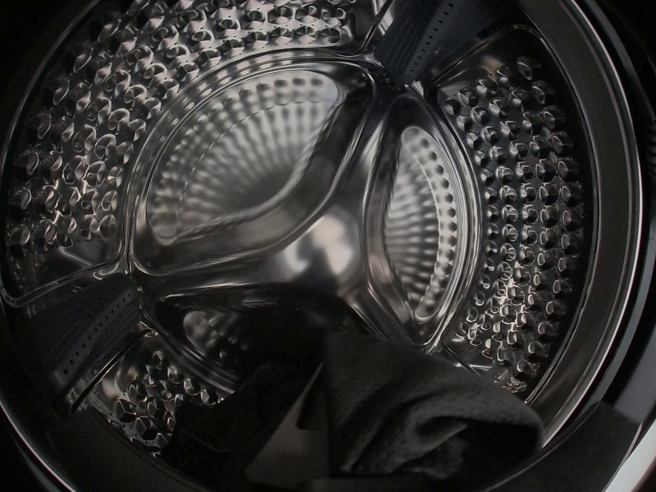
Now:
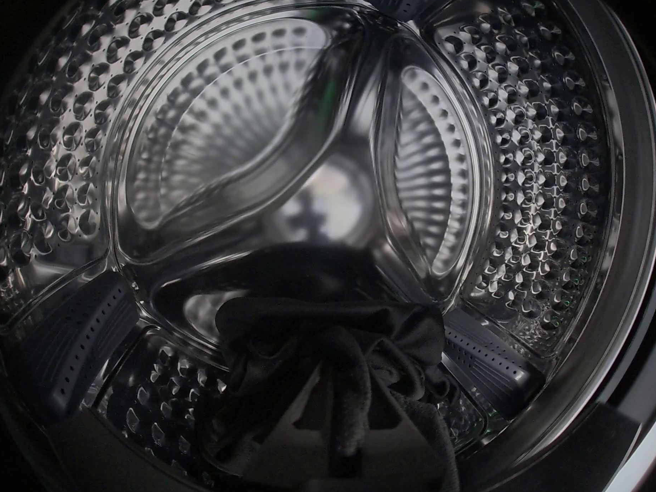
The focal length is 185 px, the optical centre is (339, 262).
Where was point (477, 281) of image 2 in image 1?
[458, 328]
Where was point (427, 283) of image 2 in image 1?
[408, 327]
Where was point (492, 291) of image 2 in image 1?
[471, 339]
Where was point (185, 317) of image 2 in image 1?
[182, 328]
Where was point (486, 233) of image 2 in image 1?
[470, 283]
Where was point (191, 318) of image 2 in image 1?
[187, 330]
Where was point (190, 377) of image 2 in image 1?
[177, 383]
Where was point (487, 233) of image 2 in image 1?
[471, 282]
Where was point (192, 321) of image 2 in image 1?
[187, 333]
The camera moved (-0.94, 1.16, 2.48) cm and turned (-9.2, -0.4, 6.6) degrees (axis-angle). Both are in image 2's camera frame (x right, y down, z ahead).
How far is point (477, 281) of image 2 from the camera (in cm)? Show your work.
Same point in image 1: (458, 328)
Lens distortion: too large to triangulate
Depth ≈ 24.7 cm
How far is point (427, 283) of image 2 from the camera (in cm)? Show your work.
Same point in image 1: (408, 327)
Lens distortion: small
Corrected for the turn = (408, 327) rotated by (9.2, 0.4, -6.6) degrees = (412, 287)
Disparity in x = 412 − 427 = -15 px
Pixels from centre = 412 − 339 = 73 px
Depth = (focal length × move right − pixels from centre × move ahead) ÷ disparity = (185 × (-0.94) − 73 × 2.48) ÷ (-15) = (-173.9 − 181.04) ÷ (-15) = -354.94 ÷ (-15) = 23.7 cm
